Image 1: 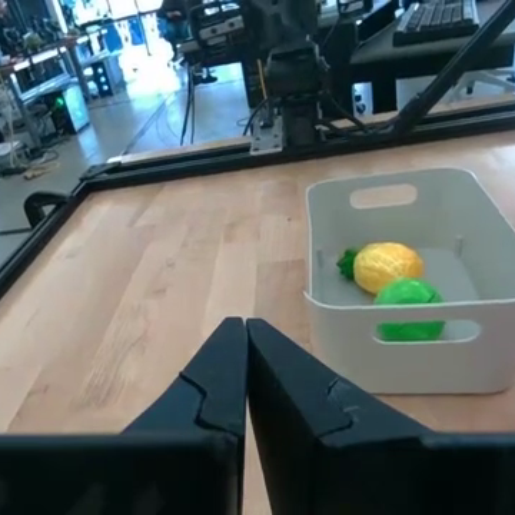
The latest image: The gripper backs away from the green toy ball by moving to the left.
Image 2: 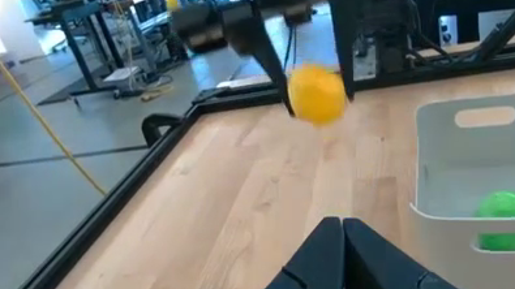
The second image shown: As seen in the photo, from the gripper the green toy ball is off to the right.
